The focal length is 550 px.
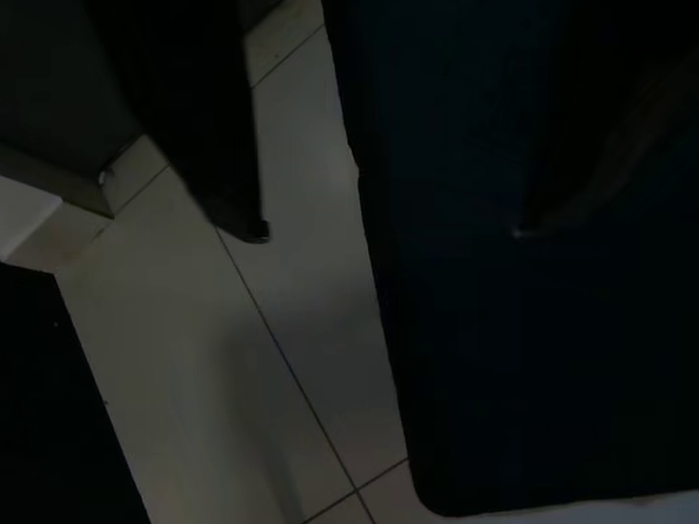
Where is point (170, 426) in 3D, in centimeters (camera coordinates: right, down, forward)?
(-27.0, 24.9, 80.6)

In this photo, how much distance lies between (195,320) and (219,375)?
3.73 inches

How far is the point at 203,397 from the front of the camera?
0.797m

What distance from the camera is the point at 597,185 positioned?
85 mm

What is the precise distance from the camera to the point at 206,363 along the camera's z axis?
806mm

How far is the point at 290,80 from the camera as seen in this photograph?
0.831 meters

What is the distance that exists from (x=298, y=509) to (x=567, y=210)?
0.709 m

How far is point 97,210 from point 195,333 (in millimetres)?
301

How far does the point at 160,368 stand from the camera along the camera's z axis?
2.727 feet

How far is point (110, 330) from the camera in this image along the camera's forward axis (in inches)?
34.82

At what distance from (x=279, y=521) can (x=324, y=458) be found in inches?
4.40

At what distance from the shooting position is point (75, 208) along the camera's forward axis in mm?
898

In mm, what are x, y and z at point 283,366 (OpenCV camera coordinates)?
(-93, 146, 757)

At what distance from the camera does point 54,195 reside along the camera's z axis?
0.888 m

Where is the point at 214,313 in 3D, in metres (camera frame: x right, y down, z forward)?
(-0.203, 0.078, 0.815)

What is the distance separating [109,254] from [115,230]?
0.133ft

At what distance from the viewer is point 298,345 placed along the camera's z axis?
2.473 feet
